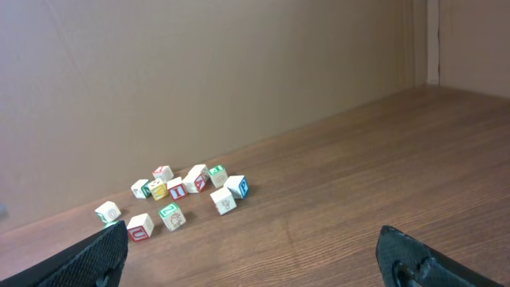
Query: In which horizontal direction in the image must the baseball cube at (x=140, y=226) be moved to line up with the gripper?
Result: right
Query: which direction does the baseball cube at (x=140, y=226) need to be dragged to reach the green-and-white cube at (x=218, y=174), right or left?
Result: right
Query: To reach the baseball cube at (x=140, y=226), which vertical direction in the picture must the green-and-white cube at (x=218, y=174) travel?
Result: down
